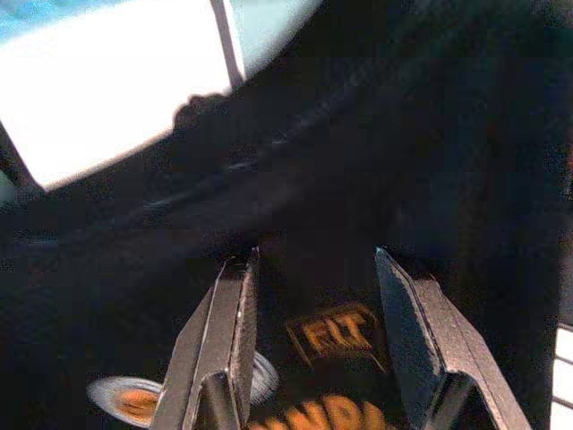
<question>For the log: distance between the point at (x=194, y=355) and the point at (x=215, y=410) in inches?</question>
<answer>0.5 inches</answer>
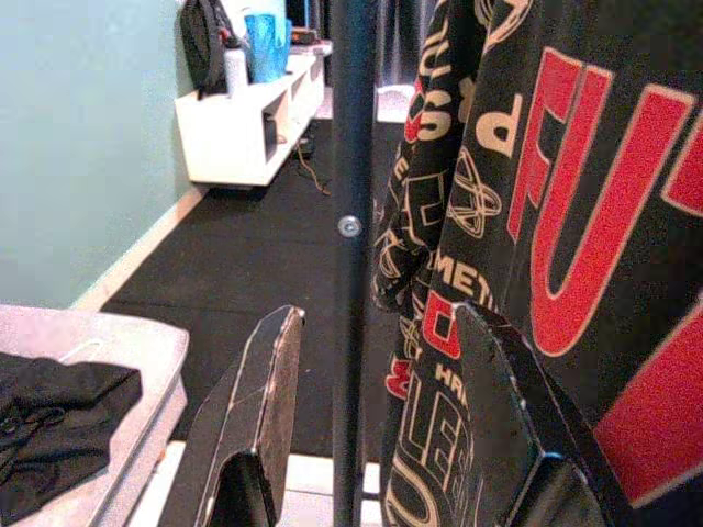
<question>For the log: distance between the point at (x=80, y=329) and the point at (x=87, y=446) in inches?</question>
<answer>10.9 inches</answer>
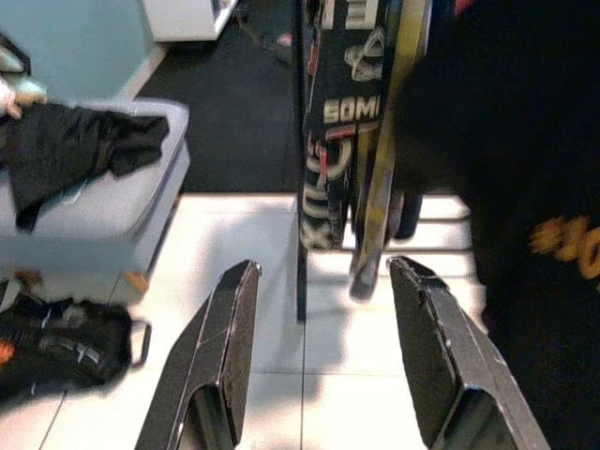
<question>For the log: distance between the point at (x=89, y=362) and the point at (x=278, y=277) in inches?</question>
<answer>19.1 inches</answer>
